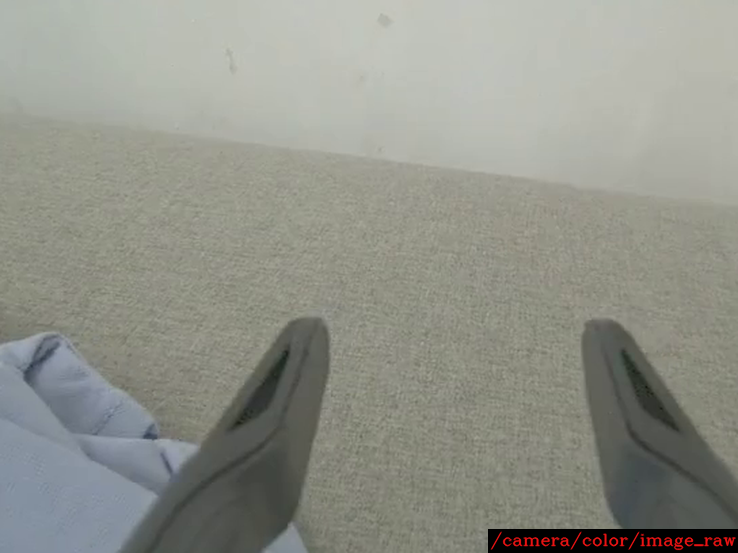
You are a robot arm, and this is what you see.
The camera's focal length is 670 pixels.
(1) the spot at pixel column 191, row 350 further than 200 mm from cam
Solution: Yes.
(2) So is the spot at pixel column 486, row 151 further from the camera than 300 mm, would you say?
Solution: Yes.
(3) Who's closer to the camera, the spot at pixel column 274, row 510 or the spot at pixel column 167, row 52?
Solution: Looks like the spot at pixel column 274, row 510.
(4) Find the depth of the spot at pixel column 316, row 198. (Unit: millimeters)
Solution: Looks like 375 mm.
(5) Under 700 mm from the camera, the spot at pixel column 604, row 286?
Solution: Yes.
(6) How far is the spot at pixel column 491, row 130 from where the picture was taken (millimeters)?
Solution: I'd say 547 mm.
